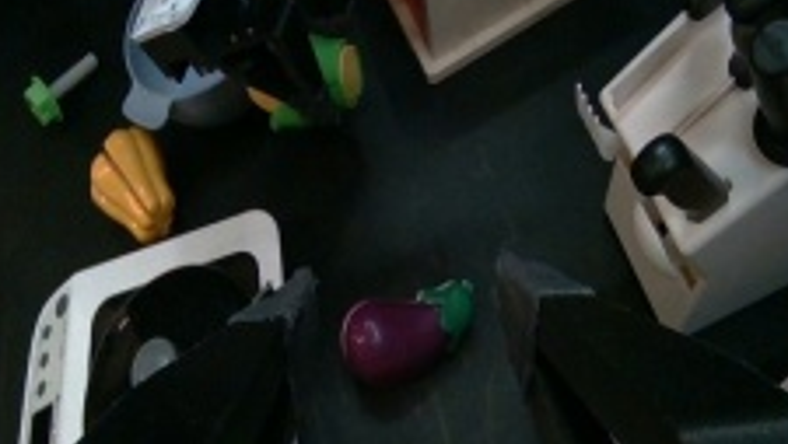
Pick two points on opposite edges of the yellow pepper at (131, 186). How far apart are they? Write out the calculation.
Real size ≈ 5.8 cm
Opposite edges: (92, 198), (162, 177)
Apparent size = √((162 − 92)² + (198 − 177)²) = 73 px
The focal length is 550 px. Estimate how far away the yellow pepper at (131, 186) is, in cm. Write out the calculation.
Depth = focal length × real size ÷ apparent size = 550 × 5.8 ÷ 73 = 43.7 cm
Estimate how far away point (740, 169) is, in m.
0.25
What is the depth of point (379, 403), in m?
0.35
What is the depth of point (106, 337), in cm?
37.8
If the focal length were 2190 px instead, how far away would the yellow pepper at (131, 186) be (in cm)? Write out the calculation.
Depth = focal length × real size ÷ apparent size = 2190 × 5.8 ÷ 73 = 174.0 cm
